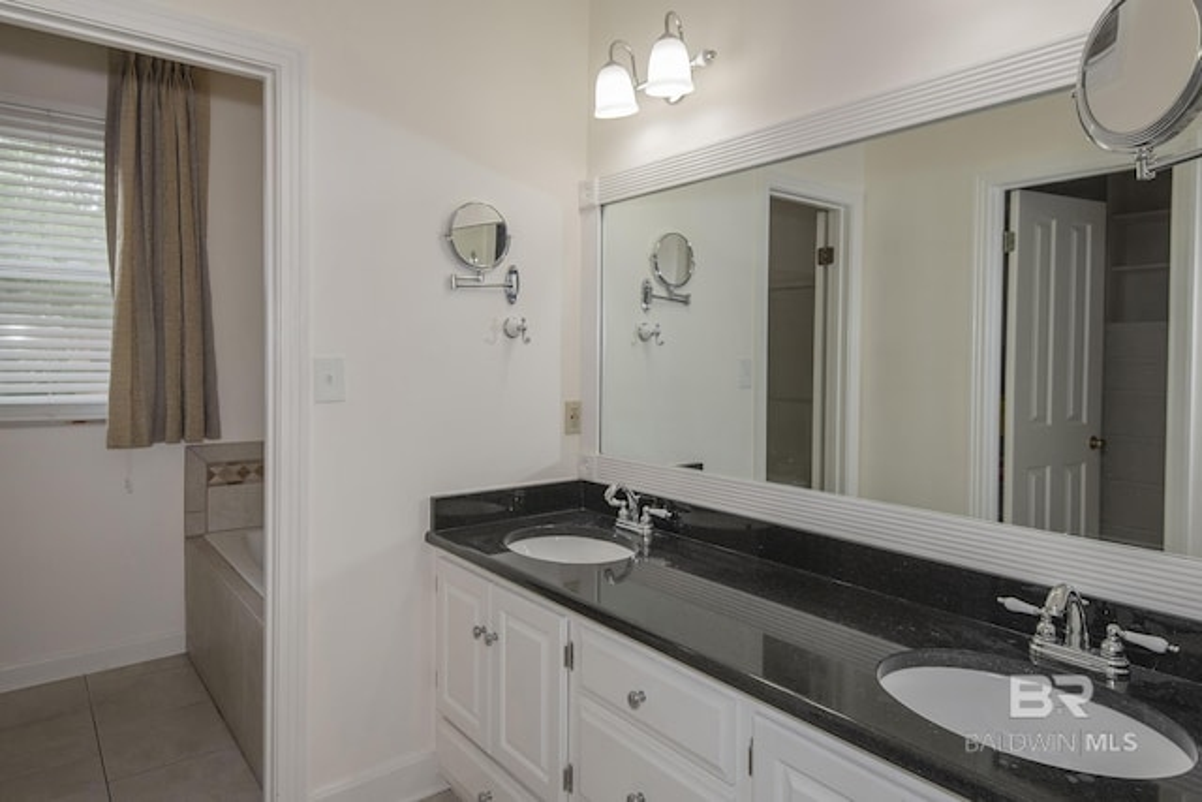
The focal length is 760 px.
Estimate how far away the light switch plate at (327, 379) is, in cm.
203.9
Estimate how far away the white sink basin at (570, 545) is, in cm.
222.5
